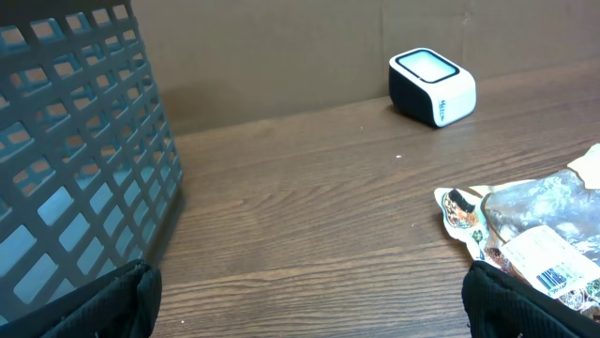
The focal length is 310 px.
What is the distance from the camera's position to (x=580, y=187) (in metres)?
0.255

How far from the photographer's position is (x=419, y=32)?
1.763 ft

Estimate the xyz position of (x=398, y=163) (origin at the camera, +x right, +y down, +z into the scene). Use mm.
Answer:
(129, -8, 405)

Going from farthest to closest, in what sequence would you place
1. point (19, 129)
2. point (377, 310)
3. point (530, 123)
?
point (530, 123), point (377, 310), point (19, 129)

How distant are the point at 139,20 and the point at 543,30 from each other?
713 mm

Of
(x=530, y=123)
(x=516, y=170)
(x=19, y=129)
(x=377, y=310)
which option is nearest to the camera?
(x=19, y=129)

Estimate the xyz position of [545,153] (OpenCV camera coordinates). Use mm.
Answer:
(297, -20, 368)

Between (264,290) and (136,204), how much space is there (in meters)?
0.141

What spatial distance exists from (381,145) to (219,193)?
242 millimetres

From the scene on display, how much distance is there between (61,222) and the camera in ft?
0.618

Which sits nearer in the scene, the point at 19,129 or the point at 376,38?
the point at 19,129

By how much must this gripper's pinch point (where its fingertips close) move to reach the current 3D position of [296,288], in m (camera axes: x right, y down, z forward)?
(-0.003, 0.073, 0.178)

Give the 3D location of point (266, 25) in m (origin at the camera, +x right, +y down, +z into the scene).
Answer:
(-0.061, -0.250, 0.527)

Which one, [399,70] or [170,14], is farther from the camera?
[170,14]

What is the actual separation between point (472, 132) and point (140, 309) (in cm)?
46.4

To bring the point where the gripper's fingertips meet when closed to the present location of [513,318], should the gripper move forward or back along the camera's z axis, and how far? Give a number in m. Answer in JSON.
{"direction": "back", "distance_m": 0.024}

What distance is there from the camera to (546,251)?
22.7 cm

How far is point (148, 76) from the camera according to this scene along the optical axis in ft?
1.149

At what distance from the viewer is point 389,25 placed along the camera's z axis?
0.530 meters

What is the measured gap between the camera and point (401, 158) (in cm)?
41.4

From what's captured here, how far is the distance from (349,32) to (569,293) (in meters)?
0.475

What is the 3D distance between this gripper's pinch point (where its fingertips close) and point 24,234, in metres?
0.175

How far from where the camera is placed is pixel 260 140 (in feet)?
1.752

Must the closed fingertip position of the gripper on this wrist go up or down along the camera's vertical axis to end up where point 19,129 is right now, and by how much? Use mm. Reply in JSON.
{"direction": "up", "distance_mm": 58}

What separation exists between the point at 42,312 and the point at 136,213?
0.235 metres

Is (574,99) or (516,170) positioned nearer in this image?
(516,170)

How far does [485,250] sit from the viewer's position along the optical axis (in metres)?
0.257
